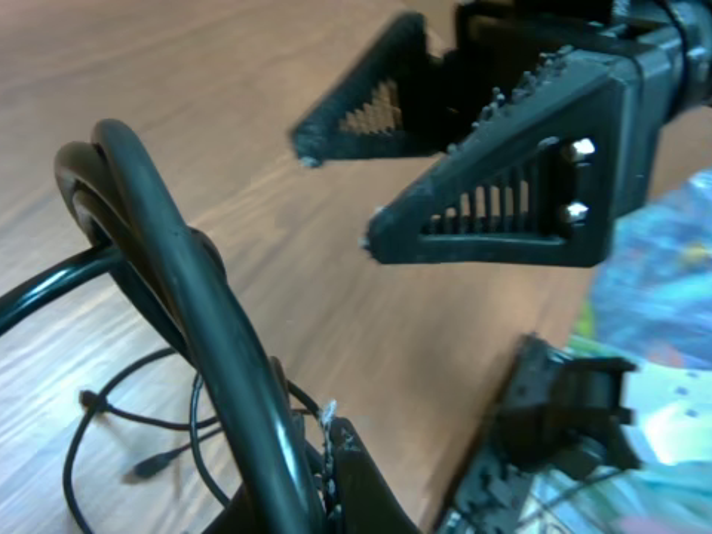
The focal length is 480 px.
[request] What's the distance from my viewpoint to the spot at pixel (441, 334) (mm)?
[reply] 565mm.
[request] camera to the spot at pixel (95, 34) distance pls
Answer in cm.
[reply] 53cm.
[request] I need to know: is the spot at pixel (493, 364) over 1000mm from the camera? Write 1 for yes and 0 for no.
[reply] 0
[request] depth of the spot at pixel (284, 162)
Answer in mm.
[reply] 571mm.
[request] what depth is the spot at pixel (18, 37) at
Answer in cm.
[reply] 48cm.
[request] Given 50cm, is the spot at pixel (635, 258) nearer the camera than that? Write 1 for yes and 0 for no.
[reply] 0
